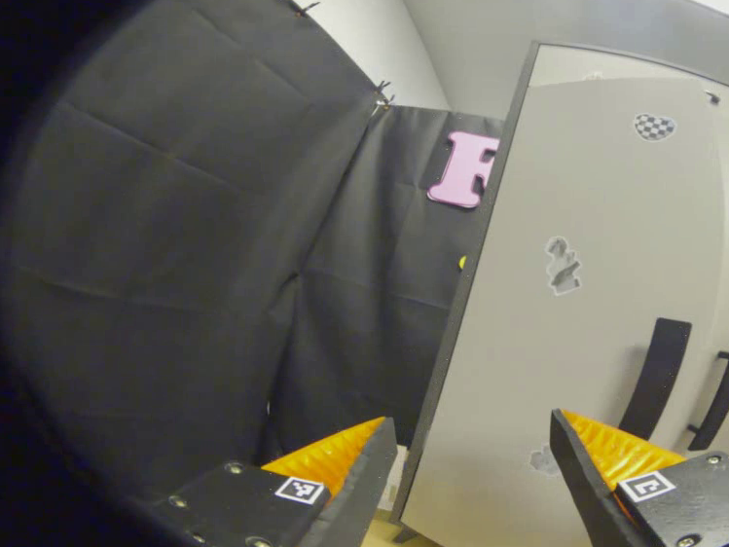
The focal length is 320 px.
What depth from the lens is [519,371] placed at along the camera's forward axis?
0.266 meters

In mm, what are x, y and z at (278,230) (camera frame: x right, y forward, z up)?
(-277, 951, 148)

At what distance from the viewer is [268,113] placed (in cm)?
80.4

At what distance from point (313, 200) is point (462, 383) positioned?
2.958 feet

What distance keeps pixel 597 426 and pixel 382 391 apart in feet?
2.989

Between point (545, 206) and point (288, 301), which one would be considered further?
point (288, 301)

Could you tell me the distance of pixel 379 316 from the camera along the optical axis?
3.202ft

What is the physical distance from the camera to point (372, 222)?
105.0 centimetres

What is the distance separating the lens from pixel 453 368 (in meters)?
0.319

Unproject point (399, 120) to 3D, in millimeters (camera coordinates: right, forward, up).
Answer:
(100, 1124, 704)

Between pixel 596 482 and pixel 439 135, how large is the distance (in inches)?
47.04

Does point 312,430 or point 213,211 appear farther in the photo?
point 312,430

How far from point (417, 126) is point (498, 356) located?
43.19 inches

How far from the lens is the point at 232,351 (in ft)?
2.753

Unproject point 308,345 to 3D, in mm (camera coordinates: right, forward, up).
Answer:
(-200, 1011, -266)

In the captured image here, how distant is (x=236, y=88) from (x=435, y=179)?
746 millimetres

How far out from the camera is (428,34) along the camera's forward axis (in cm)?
168.7

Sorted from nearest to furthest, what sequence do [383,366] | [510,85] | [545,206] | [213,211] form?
[545,206] → [213,211] → [383,366] → [510,85]

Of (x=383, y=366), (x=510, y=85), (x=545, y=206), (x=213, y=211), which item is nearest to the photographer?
(x=545, y=206)

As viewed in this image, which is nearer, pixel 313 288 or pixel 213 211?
pixel 213 211

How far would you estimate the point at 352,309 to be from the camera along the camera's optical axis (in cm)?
100.4

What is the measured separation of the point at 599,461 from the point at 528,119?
425 millimetres

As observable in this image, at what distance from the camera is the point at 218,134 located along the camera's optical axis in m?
0.689
